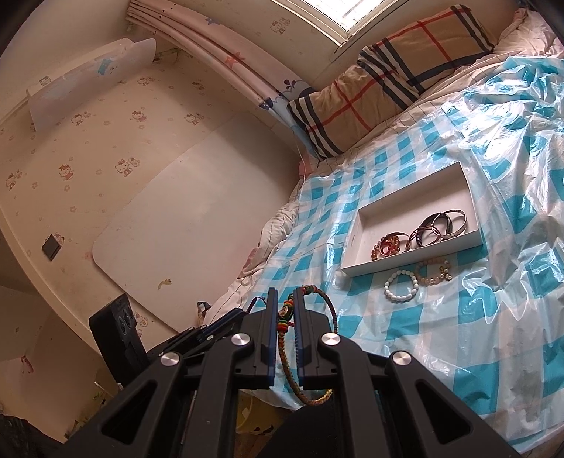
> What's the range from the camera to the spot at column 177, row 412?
47 mm or so.
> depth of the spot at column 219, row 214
Its depth is about 1089 mm.
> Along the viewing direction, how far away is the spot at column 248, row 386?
Depth: 62 mm.
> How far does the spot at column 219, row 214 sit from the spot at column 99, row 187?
Around 638 mm, point to point.
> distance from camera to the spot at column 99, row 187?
Looks like 798 mm.
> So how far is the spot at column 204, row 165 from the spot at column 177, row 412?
roughly 1226 mm
